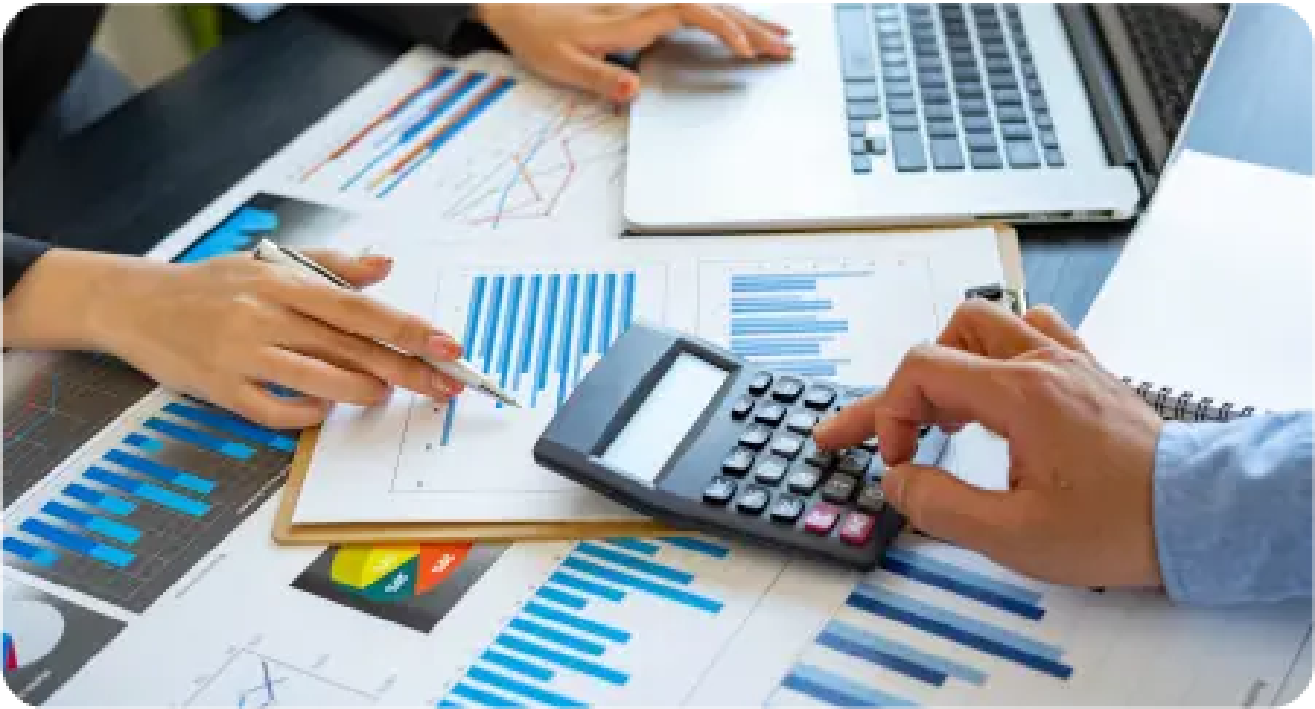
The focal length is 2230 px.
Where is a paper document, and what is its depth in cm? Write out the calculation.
Pixel: (581, 322)
Edges: (319, 444), (995, 234)
Span in pixels = sqrt((995 - 319)**2 + (444 - 234)**2) = 708 px
Physical span ~ 29.9 cm
Distance = focal length * physical span / span in pixels = 2230 * 29.9 / 708 = 94.2 cm
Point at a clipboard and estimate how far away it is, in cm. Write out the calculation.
Pixel: (514, 529)
Edges: (281, 541), (1021, 290)
Span in pixels = sqrt((1021 - 281)**2 + (541 - 290)**2) = 781 px
Physical span ~ 30.2 cm
Distance = focal length * physical span / span in pixels = 2230 * 30.2 / 781 = 86.2 cm
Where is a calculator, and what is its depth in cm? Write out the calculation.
Pixel: (724, 447)
Edges: (570, 398), (902, 517)
Span in pixels = sqrt((902 - 570)**2 + (517 - 398)**2) = 353 px
Physical span ~ 13.5 cm
Distance = focal length * physical span / span in pixels = 2230 * 13.5 / 353 = 85.3 cm
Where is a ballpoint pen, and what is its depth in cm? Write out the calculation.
Pixel: (342, 284)
Edges: (260, 240), (520, 407)
Span in pixels = sqrt((520 - 260)**2 + (407 - 240)**2) = 309 px
Physical span ~ 12.5 cm
Distance = focal length * physical span / span in pixels = 2230 * 12.5 / 309 = 90.2 cm
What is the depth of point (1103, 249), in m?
0.960
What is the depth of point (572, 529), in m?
0.848
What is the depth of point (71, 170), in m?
1.085
